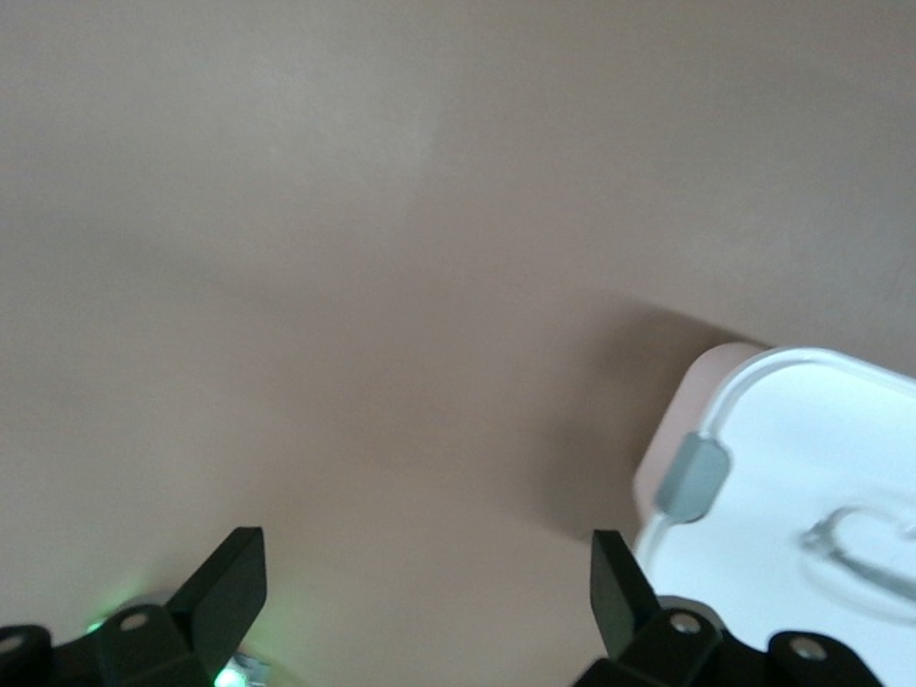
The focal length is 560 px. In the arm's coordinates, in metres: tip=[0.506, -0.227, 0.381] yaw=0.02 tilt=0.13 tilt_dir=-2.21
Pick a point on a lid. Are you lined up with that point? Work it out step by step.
Lid: pixel (783, 523)
Where the gripper would land: (484, 336)
Gap right in the picture ≈ 0.224 m
Gap up in the picture ≈ -0.115 m
Picture right, in the arm's axes = (cos(yaw), sin(yaw)) = (cos(0.02), sin(0.02)) = (1.000, 0.020)
Picture up, in the arm's axes = (-sin(yaw), cos(yaw)) = (-0.020, 1.000)
Move = gap right · picture right + gap up · picture up = 0.224 · (1.000, 0.020) + (-0.115) · (-0.020, 1.000) = (0.226, -0.111) m
New position = tip + move = (0.506, -0.227) + (0.226, -0.111) = (0.732, -0.338) m
Distance to move = √(0.226² + (-0.111)²) = 0.252 m
Lined up (within 0.02 m)? 0.252 ≥ 0.02, so no
